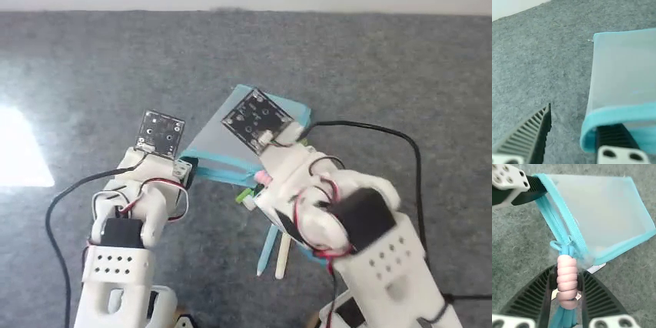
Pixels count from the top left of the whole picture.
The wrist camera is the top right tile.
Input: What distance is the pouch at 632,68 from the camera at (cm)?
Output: 17.0 cm
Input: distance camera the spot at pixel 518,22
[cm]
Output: 28.2 cm
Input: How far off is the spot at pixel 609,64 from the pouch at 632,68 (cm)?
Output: 2.4 cm
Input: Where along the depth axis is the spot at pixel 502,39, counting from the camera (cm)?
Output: 26.9 cm
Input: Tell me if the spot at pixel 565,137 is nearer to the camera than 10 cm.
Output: nope
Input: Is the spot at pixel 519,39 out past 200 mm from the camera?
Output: yep
